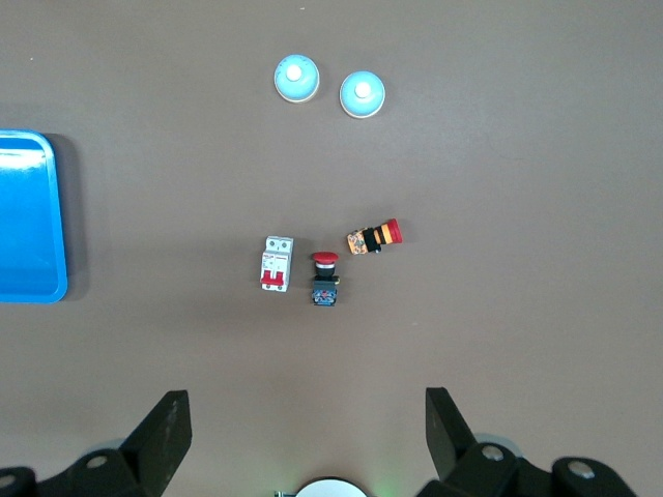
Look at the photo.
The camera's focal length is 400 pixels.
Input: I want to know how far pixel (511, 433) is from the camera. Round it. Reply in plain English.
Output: The estimated depth of pixel (511, 433) from the camera is 67 centimeters.
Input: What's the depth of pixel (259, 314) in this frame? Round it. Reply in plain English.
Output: Pixel (259, 314) is at a depth of 64 centimeters.
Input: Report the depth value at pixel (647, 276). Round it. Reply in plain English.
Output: Pixel (647, 276) lies at roughly 61 centimeters from the camera.
